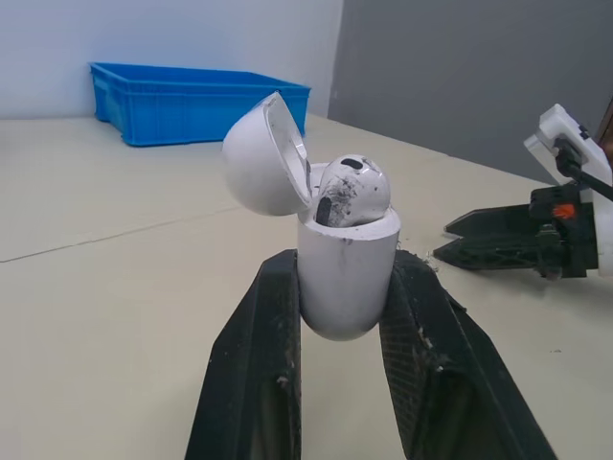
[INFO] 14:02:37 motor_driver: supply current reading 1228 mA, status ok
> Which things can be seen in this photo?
A white earbud case with an earbud in it, a blue plastic bin, black gripper fingers, and part of another robot arm on a pale table.
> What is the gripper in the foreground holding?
An open white earbud case
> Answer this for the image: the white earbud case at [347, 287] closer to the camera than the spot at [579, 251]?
Yes
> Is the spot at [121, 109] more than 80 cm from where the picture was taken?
No
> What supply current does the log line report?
1228 mA
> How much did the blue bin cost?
The photo can't tell me that
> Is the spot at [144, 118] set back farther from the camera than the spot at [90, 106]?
No
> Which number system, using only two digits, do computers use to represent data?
Binary
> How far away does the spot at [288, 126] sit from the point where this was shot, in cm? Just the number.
7.9
